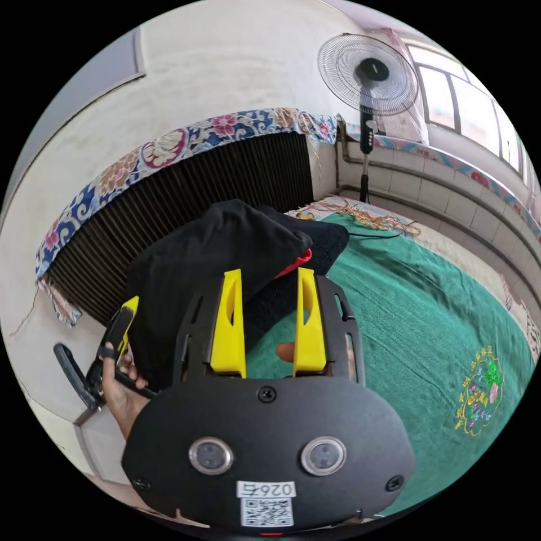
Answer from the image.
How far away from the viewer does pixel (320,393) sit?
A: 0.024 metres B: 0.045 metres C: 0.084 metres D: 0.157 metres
B
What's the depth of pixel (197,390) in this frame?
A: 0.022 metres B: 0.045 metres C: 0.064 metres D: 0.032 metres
B
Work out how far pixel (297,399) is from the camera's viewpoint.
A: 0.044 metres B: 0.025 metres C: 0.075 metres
A
